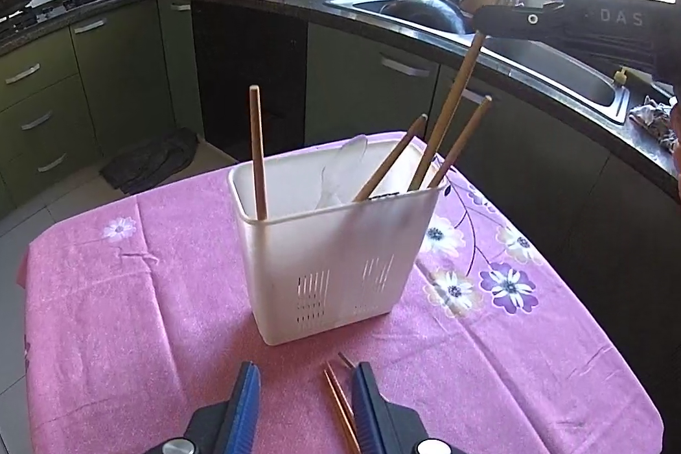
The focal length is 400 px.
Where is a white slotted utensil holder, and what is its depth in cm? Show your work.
Position in the image: (334, 268)
Edges: (242, 257), (433, 214)
Size in the image = √((433 − 242)² + (257 − 214)²) = 196 px
True size ≈ 13.9 cm
Distance from the camera = focal length × true size / size in the image = 400 × 13.9 / 196 = 28.4 cm
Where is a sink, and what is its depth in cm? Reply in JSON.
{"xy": [554, 60], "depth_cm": 83.4}
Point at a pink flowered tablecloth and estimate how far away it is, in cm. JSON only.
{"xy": [127, 320], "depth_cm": 36.8}
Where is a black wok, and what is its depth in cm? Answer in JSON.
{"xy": [428, 11], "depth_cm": 84.9}
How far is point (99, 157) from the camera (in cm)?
162.0
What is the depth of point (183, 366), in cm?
34.0
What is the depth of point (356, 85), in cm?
94.7
